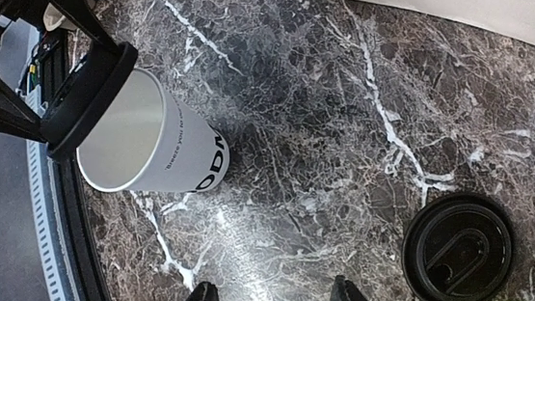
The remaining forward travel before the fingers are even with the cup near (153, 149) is 10 centimetres.
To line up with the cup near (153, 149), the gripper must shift left.
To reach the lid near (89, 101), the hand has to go left.
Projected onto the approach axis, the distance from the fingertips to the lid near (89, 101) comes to 8 centimetres.
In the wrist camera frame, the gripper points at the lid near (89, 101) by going up.
